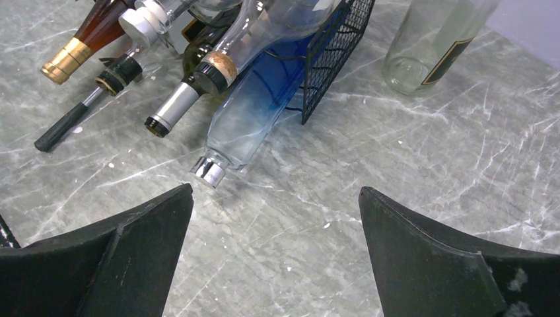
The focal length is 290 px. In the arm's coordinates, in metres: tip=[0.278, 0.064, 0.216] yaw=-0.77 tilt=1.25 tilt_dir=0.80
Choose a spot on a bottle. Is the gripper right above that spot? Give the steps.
Bottle: at (100, 30)
Going straight down, the gripper lands at: (280, 238)
Offset right in the picture: about -0.253 m
Offset up in the picture: about 0.272 m
Picture right, in the arm's axes = (cos(yaw), sin(yaw)) = (cos(-0.77), sin(-0.77)) = (0.718, -0.696)
Picture up, in the arm's axes = (-sin(yaw), cos(yaw)) = (0.696, 0.718)
Move = offset right * picture right + offset up * picture up = -0.253 * (0.718, -0.696) + 0.272 * (0.696, 0.718) = (0.008, 0.371) m
New position = tip + move = (0.278, 0.064) + (0.008, 0.371) = (0.286, 0.435) m
Length of the move = sqrt(0.008^2 + 0.371^2) = 0.371 m
Lined up (within 0.02 m)? 0.371 >= 0.02, so no
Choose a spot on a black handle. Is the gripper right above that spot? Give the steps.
Black handle: at (69, 120)
Going straight down, the gripper lands at: (280, 238)
Offset right in the picture: about -0.292 m
Offset up in the picture: about 0.153 m
Picture right, in the arm's axes = (cos(yaw), sin(yaw)) = (cos(-0.77), sin(-0.77)) = (0.718, -0.696)
Picture up, in the arm's axes = (-sin(yaw), cos(yaw)) = (0.696, 0.718)
Move = offset right * picture right + offset up * picture up = -0.292 * (0.718, -0.696) + 0.153 * (0.696, 0.718) = (-0.103, 0.313) m
New position = tip + move = (0.278, 0.064) + (-0.103, 0.313) = (0.175, 0.377) m
Length of the move = sqrt((-0.103)^2 + 0.313^2) = 0.330 m
Lined up (within 0.02 m)? 0.330 >= 0.02, so no
